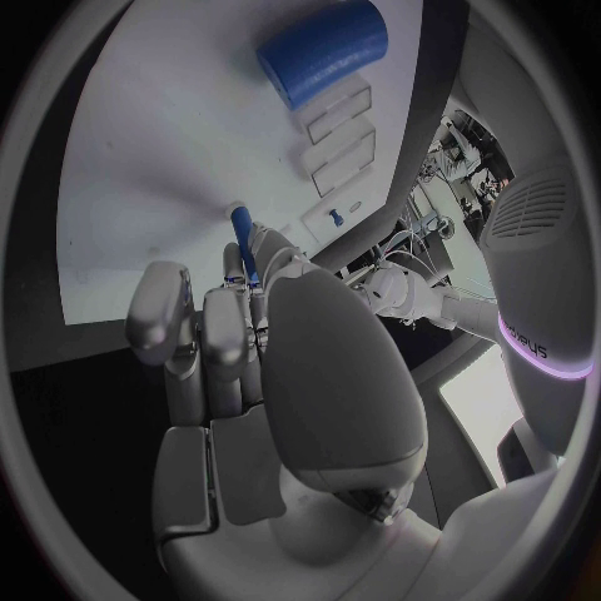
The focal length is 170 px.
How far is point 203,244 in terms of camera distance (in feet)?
0.45

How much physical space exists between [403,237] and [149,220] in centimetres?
151.9

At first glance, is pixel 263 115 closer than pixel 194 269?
Yes

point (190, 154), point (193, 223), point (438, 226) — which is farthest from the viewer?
point (438, 226)

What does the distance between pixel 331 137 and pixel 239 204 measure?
8.4cm

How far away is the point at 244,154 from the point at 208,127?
3.8cm

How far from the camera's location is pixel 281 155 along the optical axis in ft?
0.39

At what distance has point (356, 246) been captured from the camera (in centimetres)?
50.4

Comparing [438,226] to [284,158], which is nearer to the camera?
[284,158]

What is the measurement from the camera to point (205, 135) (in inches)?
2.62

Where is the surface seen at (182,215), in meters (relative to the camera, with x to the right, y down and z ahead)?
(-0.080, -0.047, 0.097)

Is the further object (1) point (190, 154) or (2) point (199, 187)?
(2) point (199, 187)

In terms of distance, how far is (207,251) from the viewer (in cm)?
15.0

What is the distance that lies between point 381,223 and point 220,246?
1.466 feet

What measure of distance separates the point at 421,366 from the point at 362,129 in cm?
328.8

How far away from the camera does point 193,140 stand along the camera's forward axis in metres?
0.06

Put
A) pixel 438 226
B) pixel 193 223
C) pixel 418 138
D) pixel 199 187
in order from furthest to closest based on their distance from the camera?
pixel 438 226 → pixel 418 138 → pixel 193 223 → pixel 199 187

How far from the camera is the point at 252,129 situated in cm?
8.7

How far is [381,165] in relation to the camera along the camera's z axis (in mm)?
183

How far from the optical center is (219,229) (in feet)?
0.45

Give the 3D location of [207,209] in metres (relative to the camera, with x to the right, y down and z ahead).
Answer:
(-0.065, -0.053, 0.108)

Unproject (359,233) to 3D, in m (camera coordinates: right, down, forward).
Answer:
(0.169, -0.139, 0.413)

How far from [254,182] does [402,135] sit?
0.602ft
